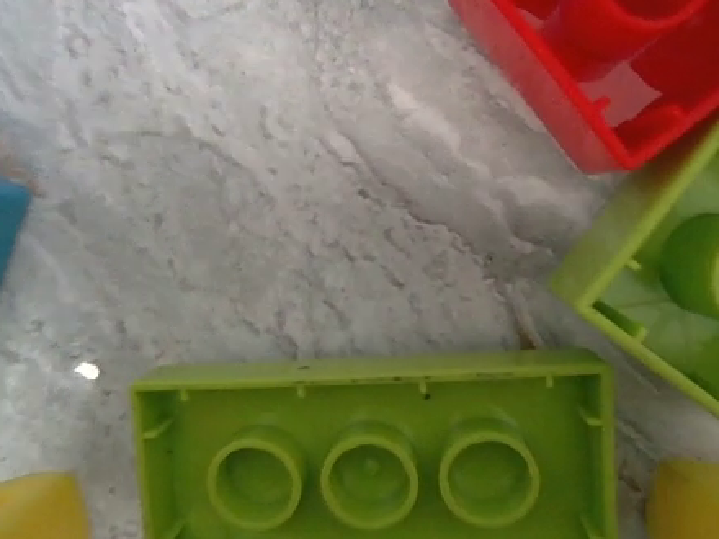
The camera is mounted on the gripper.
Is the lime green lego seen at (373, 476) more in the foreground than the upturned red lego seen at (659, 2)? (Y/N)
N
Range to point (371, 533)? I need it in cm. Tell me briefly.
Roughly 9.2 centimetres from the viewpoint.
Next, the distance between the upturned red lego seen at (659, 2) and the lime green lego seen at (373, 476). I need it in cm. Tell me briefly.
Roughly 7.0 centimetres.
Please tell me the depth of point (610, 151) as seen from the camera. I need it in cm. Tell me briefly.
Approximately 6.9 centimetres.
